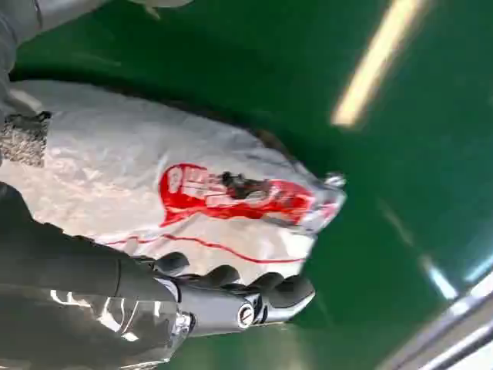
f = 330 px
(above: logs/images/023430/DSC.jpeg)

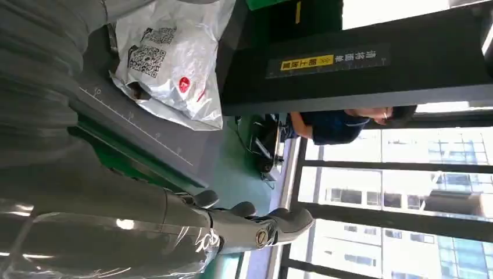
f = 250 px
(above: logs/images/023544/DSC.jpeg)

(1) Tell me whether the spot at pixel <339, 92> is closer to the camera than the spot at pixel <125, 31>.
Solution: no
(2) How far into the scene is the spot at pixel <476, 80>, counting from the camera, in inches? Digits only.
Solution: 11.3
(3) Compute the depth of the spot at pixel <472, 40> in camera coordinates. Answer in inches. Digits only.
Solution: 12.1
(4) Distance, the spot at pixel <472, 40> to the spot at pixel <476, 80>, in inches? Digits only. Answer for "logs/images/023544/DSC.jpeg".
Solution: 2.4
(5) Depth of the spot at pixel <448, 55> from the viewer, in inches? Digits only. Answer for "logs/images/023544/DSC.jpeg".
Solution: 12.4
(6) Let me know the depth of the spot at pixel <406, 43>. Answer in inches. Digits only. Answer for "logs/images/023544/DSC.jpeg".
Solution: 13.7
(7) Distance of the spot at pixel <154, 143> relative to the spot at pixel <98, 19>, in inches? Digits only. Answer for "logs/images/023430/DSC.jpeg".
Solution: 2.8
